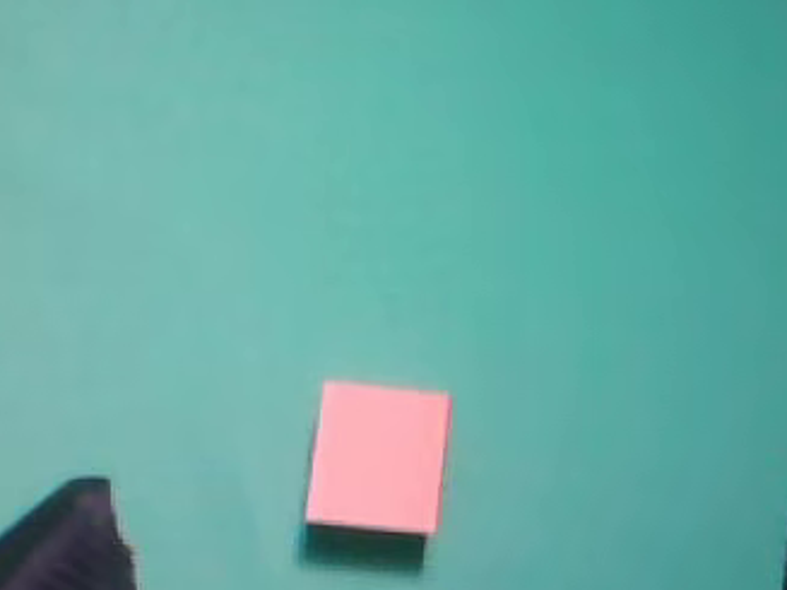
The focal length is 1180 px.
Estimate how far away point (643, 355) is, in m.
0.301
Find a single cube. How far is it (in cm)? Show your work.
Pixel: (379, 458)
Opposite edges: (371, 530), (387, 386)
Size in the image = √((387 - 371)² + (530 - 386)²) = 145 px
Actual size ≈ 3.2 cm
Depth = focal length · actual size / size in the image = 1180 · 3.2 / 145 = 26.0 cm
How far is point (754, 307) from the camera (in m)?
0.307
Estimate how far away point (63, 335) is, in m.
0.287
